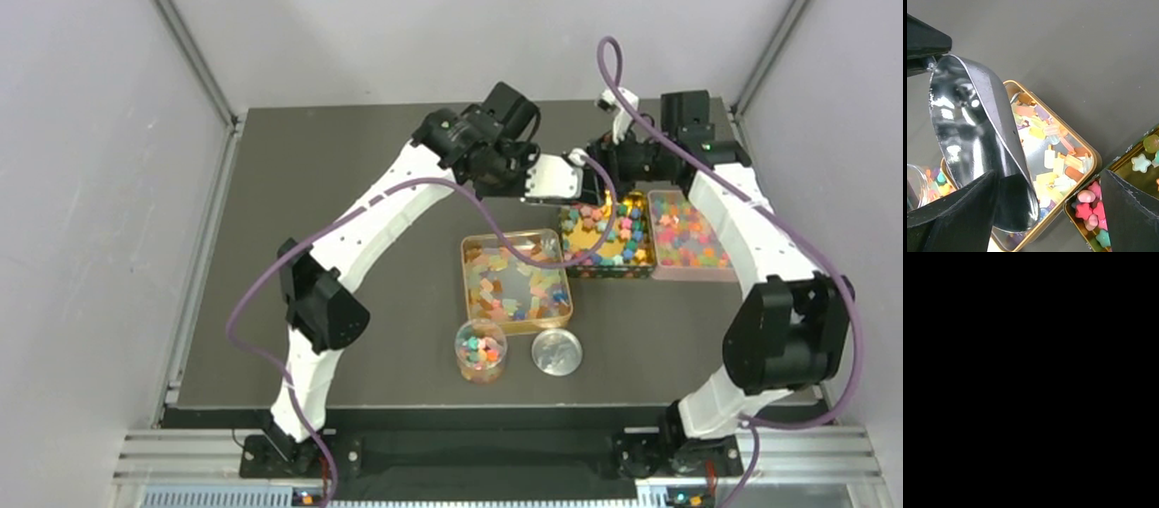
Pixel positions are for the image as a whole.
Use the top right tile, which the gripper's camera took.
forward gap from the fingertips along the approach axis to the popsicle tin @ (1050,153): 0.138m.
